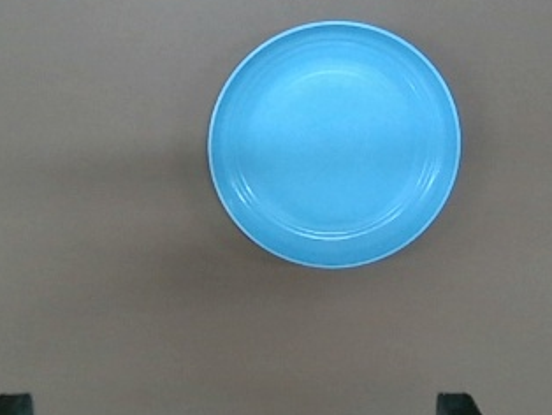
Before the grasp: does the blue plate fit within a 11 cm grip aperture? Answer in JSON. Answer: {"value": false}
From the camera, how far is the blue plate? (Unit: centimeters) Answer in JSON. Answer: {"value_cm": 54.8}
